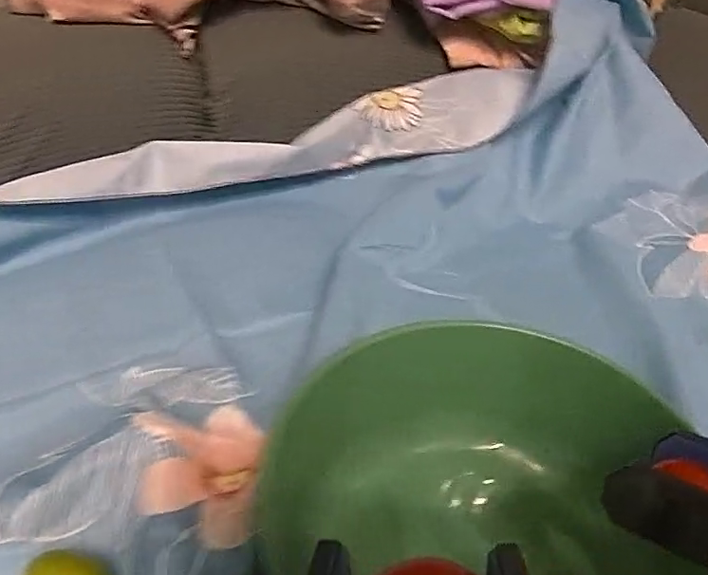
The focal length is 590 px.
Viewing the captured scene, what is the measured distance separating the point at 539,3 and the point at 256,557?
1.959ft

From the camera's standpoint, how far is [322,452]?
0.26m

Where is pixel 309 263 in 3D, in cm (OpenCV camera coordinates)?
(-3.4, -1.9, 45.6)

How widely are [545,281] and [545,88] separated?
0.21m

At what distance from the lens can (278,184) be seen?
0.54 m

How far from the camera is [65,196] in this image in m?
0.44

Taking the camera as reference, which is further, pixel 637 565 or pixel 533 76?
pixel 533 76

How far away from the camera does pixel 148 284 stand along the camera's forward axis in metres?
0.42

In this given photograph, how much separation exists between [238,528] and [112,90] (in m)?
0.42

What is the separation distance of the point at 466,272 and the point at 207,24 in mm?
354

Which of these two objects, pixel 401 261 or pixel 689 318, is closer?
pixel 401 261

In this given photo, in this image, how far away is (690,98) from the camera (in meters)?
0.64

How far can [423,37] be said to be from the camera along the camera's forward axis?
2.073 feet

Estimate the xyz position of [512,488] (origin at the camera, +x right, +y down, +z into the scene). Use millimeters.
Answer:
(85, 107, 292)

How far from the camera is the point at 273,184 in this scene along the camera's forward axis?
54.0 centimetres

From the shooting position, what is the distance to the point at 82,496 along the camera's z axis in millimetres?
241

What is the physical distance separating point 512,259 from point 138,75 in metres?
0.39

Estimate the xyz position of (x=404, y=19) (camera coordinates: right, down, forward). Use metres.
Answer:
(0.048, -0.312, 0.618)

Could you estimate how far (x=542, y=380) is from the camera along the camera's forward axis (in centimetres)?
29.2

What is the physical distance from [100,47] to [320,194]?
10.20 inches

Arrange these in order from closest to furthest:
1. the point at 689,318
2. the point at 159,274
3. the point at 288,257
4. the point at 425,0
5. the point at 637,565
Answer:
1. the point at 637,565
2. the point at 159,274
3. the point at 288,257
4. the point at 689,318
5. the point at 425,0

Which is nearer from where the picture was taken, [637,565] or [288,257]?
[637,565]

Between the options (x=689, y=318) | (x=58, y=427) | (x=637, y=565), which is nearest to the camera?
(x=637, y=565)
